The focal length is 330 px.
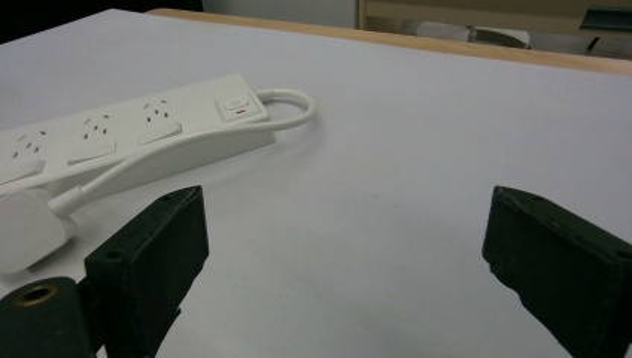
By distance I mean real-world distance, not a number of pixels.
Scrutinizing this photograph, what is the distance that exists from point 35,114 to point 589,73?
0.53 metres

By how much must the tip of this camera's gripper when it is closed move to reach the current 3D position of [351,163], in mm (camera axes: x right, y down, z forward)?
(16, -17, 112)

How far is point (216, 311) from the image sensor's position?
0.15 meters

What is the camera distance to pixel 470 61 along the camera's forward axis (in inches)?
13.02

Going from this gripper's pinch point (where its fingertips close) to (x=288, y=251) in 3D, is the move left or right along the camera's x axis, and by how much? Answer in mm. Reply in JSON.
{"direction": "left", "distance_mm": 23}

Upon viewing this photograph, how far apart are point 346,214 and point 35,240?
0.546 ft

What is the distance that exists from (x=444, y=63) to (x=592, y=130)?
147mm

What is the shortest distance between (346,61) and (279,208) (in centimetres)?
21.8

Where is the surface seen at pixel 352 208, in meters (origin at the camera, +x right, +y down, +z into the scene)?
(0.022, 0.018, 0.194)

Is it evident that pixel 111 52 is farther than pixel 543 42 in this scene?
No

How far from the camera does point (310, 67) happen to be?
1.133 ft

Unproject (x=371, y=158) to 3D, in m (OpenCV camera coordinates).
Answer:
(0.039, -0.014, 0.227)

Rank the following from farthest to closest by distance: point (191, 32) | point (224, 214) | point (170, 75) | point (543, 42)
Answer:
1. point (543, 42)
2. point (191, 32)
3. point (170, 75)
4. point (224, 214)

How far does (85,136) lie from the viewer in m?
0.23

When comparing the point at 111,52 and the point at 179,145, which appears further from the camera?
the point at 111,52

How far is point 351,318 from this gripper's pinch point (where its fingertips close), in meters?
0.06

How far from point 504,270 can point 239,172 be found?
0.18 metres

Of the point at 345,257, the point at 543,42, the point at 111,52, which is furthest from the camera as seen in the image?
the point at 543,42

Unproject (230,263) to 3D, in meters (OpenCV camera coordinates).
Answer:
(-0.045, 0.045, 0.171)

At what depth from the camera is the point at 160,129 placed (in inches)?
8.98

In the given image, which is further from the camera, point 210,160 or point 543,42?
point 543,42

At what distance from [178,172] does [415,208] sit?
16.2cm

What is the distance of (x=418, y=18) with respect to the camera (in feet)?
4.32

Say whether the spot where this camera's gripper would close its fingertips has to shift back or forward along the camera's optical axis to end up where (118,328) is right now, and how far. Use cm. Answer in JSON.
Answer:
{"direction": "back", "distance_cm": 5.1}

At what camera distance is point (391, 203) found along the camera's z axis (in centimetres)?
19.5

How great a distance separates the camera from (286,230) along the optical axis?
7.26 inches

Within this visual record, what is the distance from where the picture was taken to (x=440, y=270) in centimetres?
15.8
